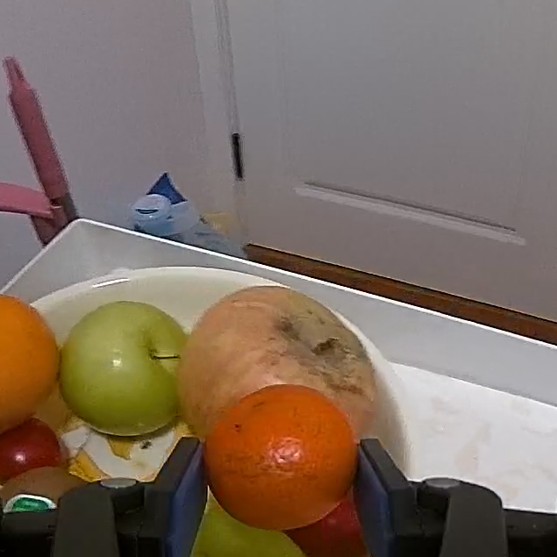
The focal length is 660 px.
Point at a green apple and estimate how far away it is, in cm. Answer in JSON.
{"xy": [122, 366], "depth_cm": 23.8}
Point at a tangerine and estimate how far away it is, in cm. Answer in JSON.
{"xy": [280, 458], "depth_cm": 12.2}
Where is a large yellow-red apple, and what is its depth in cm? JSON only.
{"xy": [275, 339], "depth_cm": 21.4}
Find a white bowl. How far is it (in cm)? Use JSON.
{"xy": [389, 392], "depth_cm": 24.5}
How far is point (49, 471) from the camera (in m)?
0.217
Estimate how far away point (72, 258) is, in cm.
32.2
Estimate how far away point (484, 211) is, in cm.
122.5
